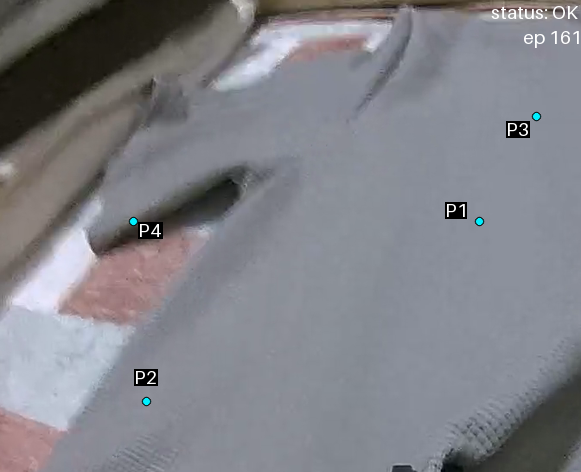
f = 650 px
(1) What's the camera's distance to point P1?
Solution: ~27.3cm
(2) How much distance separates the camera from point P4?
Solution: ~38.0cm
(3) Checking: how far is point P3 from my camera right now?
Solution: ~32.9cm
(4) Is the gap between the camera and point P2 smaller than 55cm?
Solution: yes
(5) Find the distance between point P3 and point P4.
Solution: ~23.8cm
